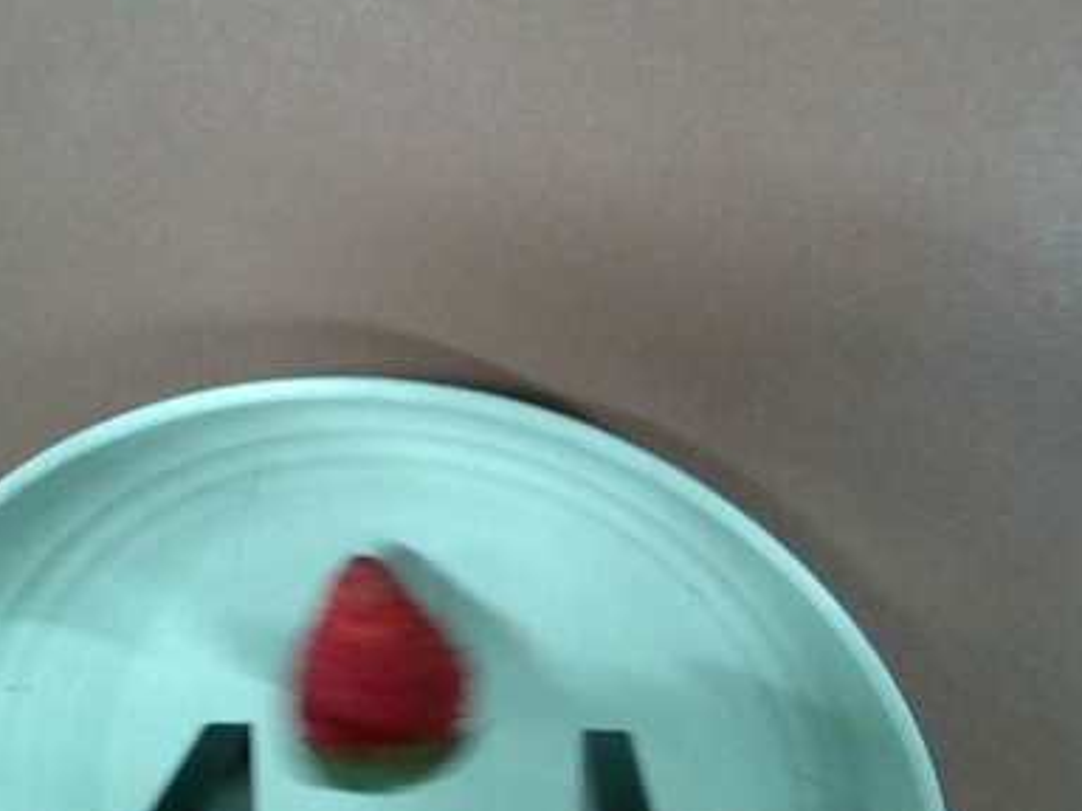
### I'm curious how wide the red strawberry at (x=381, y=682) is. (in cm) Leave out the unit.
3

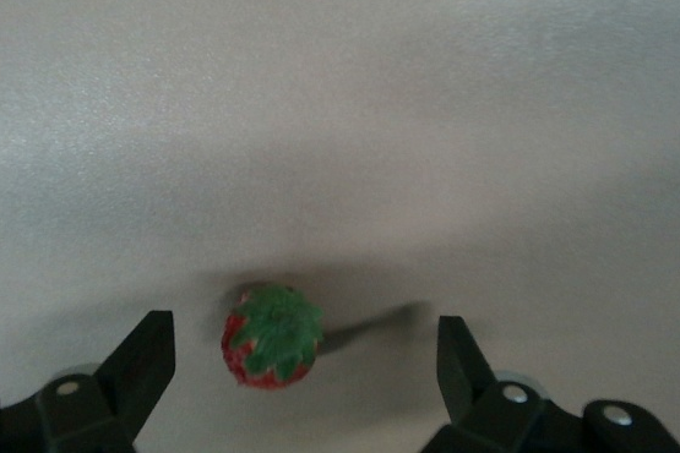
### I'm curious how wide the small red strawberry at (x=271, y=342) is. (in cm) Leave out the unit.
3

